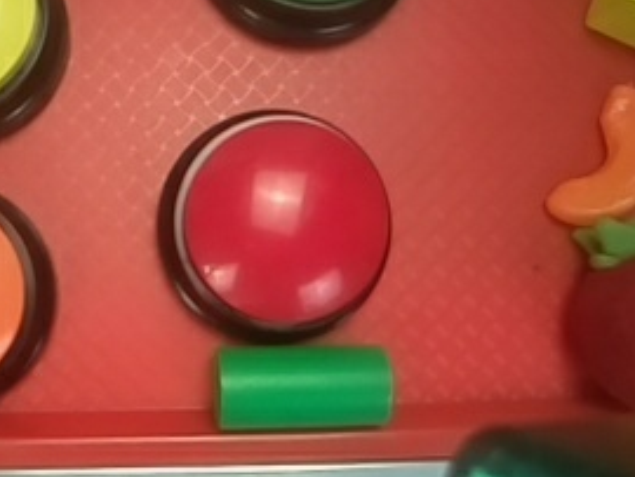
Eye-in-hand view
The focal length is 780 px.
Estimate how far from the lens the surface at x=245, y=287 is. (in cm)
26.4
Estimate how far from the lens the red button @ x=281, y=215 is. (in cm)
26.5
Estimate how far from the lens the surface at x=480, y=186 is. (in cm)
32.0
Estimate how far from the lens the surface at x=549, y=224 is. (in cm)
32.5
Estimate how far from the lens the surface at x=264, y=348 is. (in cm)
28.1
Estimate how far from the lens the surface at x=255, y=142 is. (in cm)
26.9
